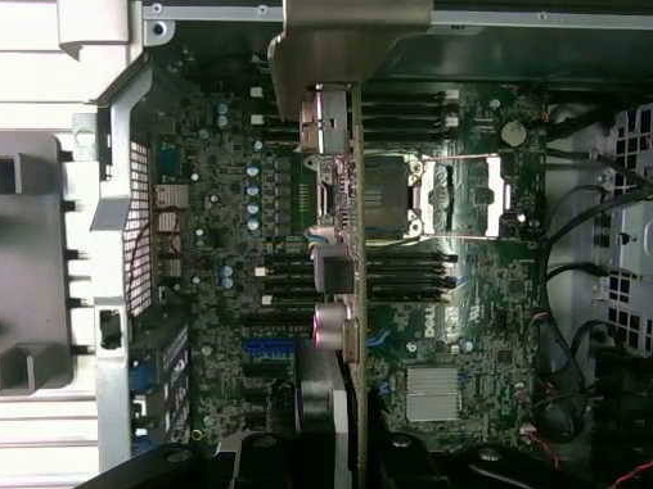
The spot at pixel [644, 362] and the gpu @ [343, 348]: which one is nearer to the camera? the gpu @ [343, 348]
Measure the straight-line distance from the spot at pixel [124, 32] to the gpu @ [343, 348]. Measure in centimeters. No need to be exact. 19 centimeters
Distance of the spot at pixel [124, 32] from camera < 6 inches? no
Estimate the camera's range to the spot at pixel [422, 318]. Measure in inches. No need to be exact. 16 inches
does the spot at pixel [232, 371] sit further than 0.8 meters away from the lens no
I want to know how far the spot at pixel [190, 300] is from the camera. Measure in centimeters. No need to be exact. 39 centimeters
